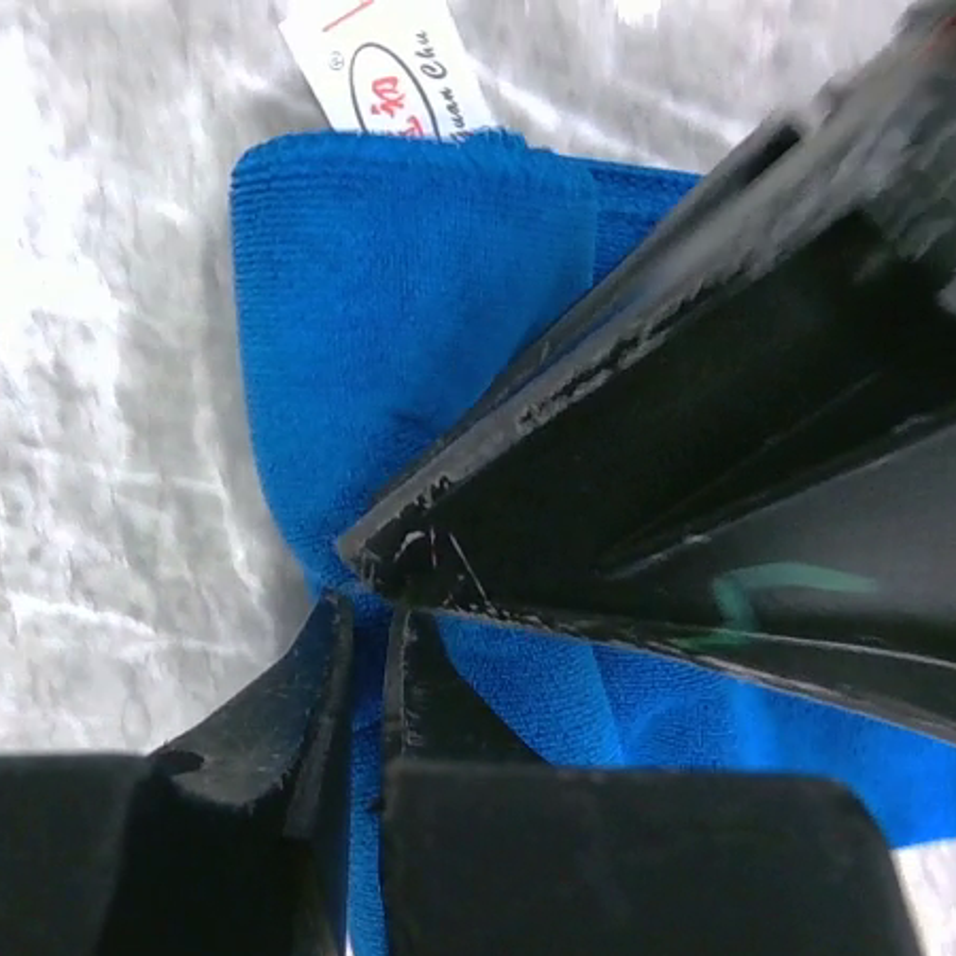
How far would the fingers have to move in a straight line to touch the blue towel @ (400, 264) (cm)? 6.1
